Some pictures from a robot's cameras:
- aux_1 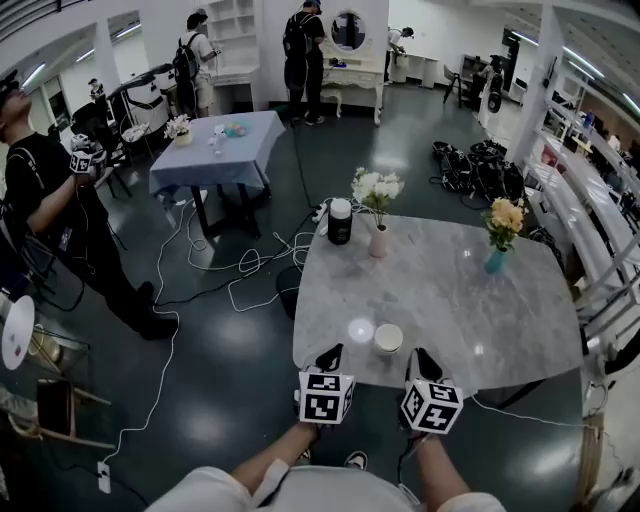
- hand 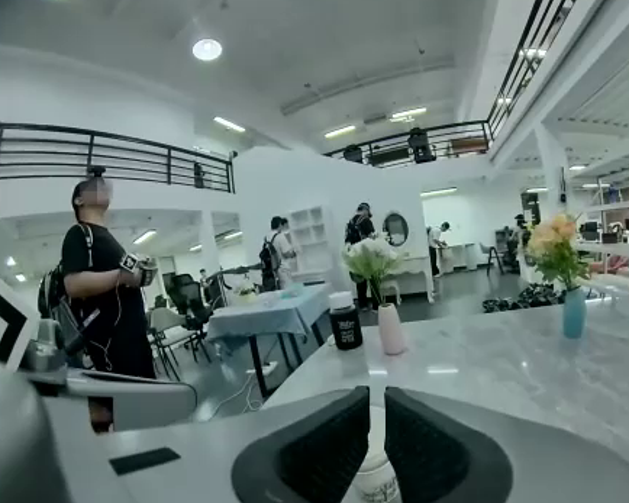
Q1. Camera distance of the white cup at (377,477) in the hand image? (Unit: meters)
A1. Around 0.13 metres.

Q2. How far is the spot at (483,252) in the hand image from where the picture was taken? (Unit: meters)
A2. Around 4.03 metres.

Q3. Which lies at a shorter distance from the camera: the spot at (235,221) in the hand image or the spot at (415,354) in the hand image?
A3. The spot at (415,354) in the hand image.

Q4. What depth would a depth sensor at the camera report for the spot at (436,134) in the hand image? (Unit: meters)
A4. Around 4.47 metres.

